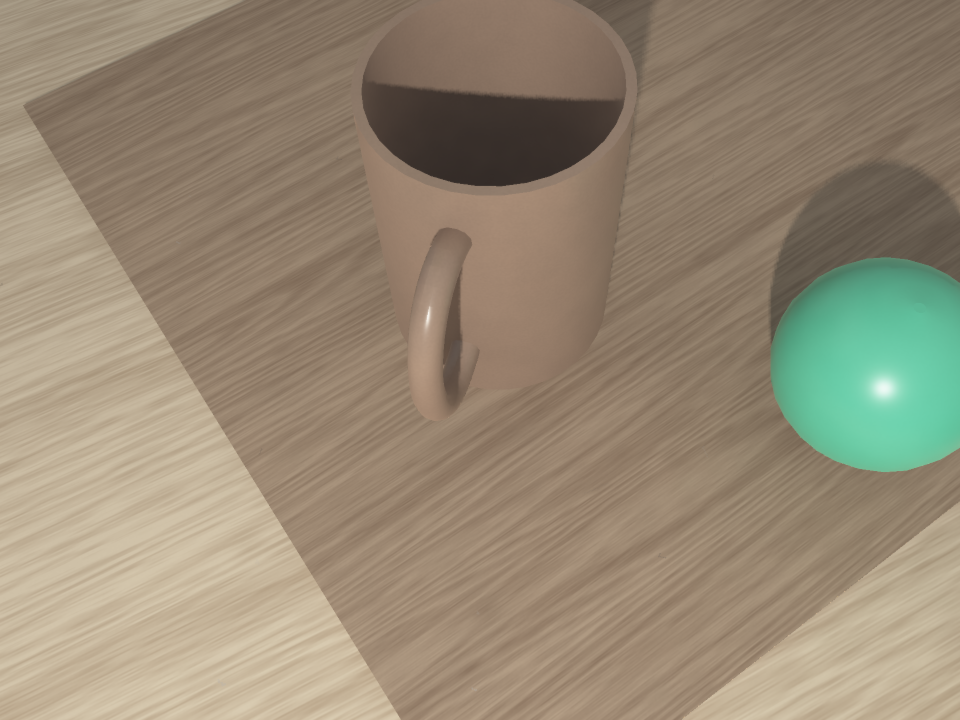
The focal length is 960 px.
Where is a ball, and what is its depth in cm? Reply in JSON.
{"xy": [873, 364], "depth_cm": 27.1}
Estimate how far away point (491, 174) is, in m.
0.353
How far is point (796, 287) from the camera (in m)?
0.356
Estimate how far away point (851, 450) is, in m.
0.286
